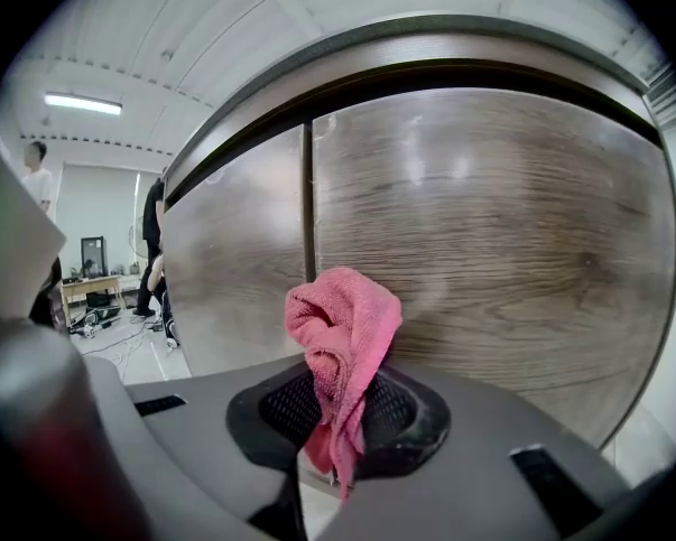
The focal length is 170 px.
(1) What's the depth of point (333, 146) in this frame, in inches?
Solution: That's 4 in.
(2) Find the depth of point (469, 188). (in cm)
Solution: Somewhere near 7 cm.
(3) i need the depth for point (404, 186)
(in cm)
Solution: Point (404, 186) sits about 9 cm away.
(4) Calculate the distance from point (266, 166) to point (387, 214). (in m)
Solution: It's about 0.11 m.
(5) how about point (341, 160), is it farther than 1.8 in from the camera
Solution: Yes
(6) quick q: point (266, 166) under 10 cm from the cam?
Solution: No
